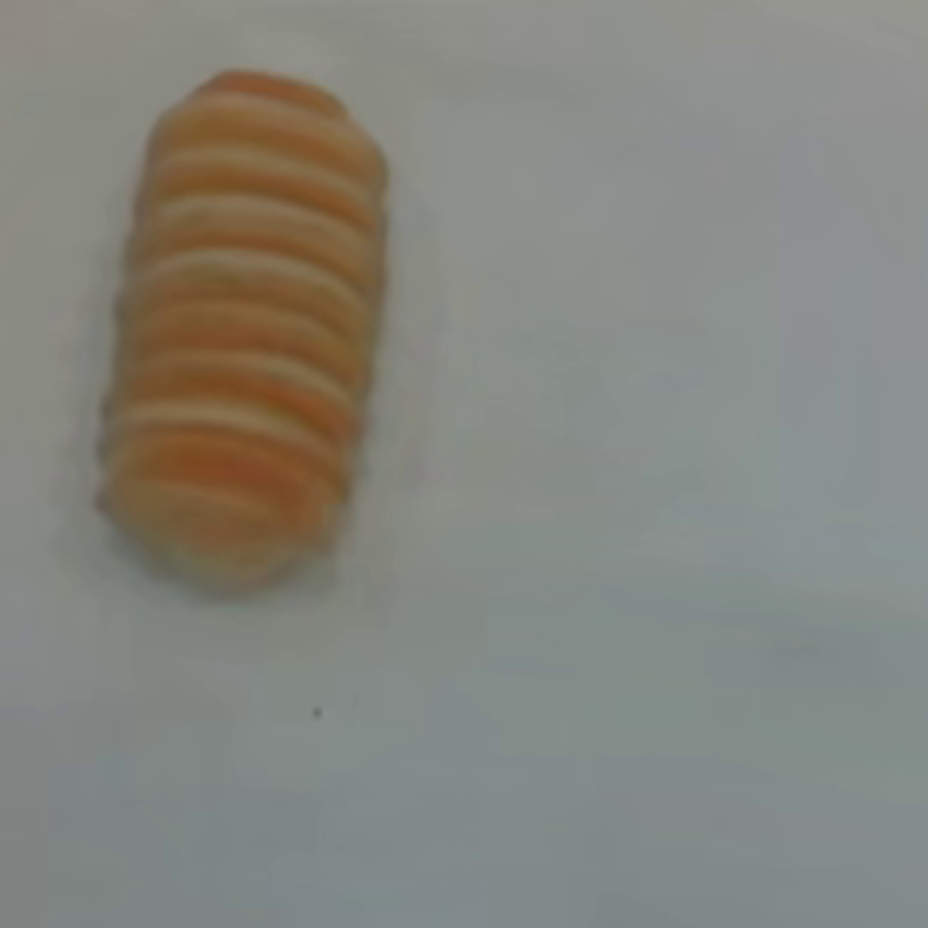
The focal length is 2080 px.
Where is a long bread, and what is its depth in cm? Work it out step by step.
Pixel: (241, 327)
Endpoints: (118, 313), (376, 350)
Size in pixels = √((376 − 118)² + (350 − 313)²) = 261 px
True size ≈ 6.3 cm
Depth = focal length × true size / size in pixels = 2080 × 6.3 / 261 = 50.2 cm
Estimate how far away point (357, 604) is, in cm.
50.2
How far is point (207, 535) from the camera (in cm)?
48.2
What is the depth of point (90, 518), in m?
0.514
